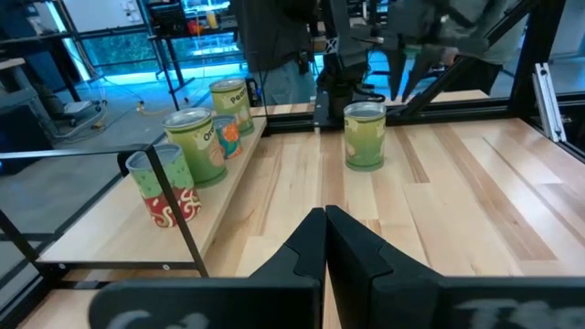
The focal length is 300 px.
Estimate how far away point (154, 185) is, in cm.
33.0
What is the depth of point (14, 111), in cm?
245.6
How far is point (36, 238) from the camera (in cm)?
173.0
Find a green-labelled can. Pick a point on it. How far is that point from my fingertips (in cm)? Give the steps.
Where the fingertips would meet: pixel (322, 219), depth: about 11.0 cm
Green-labelled can: pixel (364, 113), depth: about 47.1 cm
Ahead = object depth - fingertip depth = 47.1 - 11.0 = 36.1 cm
Right of the fingertips: about 9.9 cm
Down from the fingertips: about -10.4 cm
Total distance = sqrt(ahead^2 + right^2 + down^2) = sqrt(36.1^2 + 9.9^2 + (-10.4)^2) = 38.9 cm
